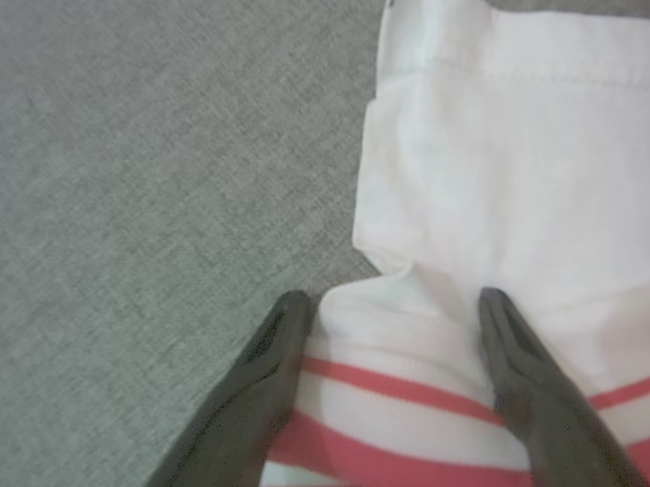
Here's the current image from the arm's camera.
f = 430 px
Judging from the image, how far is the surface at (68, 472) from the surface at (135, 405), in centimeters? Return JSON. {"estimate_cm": 2.5}
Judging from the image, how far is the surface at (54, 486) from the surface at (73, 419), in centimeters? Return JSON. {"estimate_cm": 1.7}
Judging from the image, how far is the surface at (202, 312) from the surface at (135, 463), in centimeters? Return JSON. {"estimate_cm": 4.1}
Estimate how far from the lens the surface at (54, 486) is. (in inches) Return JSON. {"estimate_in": 4.4}
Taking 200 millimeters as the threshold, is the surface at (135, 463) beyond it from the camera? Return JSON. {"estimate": false}
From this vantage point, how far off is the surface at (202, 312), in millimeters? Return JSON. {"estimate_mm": 109}
